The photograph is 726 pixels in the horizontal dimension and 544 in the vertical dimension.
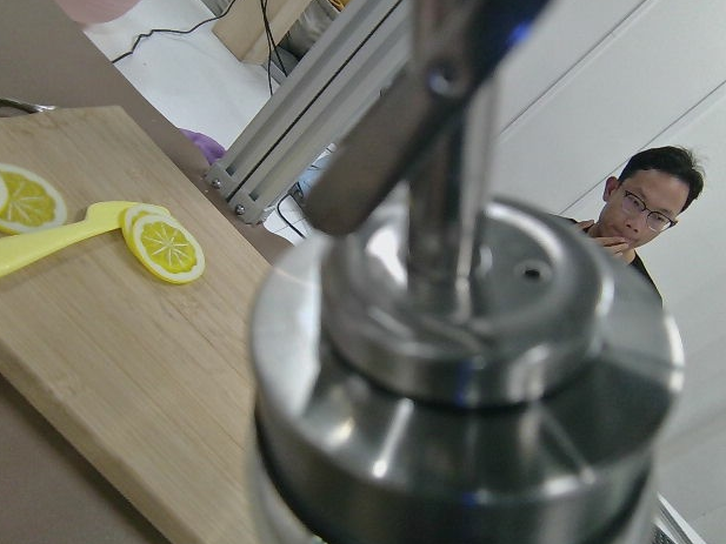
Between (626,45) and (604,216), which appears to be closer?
(604,216)

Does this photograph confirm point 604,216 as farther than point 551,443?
Yes

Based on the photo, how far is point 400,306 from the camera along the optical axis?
117mm

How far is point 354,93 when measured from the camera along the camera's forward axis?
0.465 meters

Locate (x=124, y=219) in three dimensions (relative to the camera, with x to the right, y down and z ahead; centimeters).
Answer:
(-16.4, -3.6, 37.7)

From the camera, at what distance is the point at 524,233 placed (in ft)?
0.432

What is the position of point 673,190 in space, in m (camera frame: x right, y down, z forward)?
(0.757, -0.198, 1.315)

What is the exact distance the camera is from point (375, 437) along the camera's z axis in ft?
0.351

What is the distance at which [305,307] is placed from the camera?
0.128 metres

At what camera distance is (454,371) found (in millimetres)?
107

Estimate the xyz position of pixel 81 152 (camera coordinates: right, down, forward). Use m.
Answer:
(-0.209, -0.089, 0.406)

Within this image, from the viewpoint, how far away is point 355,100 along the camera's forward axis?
0.468 m

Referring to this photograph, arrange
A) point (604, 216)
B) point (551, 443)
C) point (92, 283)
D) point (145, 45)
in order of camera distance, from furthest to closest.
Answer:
point (604, 216), point (145, 45), point (92, 283), point (551, 443)

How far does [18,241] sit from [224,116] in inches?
26.05

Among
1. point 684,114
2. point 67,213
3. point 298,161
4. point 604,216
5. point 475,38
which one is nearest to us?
point 475,38

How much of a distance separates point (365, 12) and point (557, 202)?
1.995 metres

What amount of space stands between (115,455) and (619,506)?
246mm

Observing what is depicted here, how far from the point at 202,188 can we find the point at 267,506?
42.5 centimetres

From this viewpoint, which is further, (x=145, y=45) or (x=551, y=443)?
(x=145, y=45)

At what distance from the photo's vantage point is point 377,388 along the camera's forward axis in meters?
0.113

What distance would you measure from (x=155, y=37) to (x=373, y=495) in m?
1.007

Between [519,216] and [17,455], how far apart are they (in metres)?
0.257

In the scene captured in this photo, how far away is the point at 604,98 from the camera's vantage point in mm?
2106
